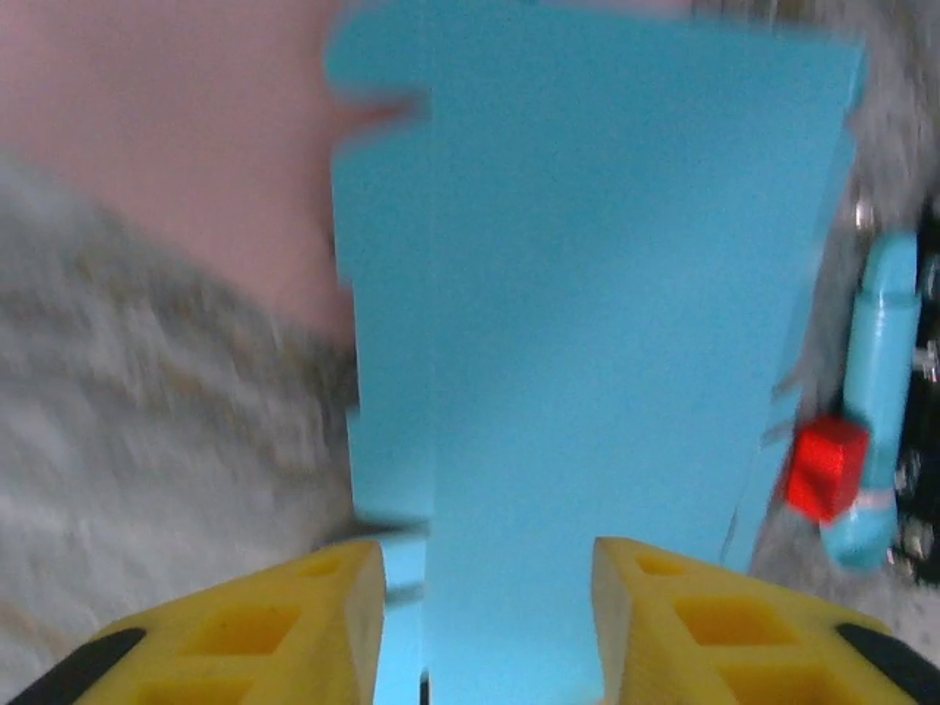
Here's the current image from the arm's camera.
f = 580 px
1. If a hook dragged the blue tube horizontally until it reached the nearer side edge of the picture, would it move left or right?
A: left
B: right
B
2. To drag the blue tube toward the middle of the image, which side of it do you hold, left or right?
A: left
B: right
A
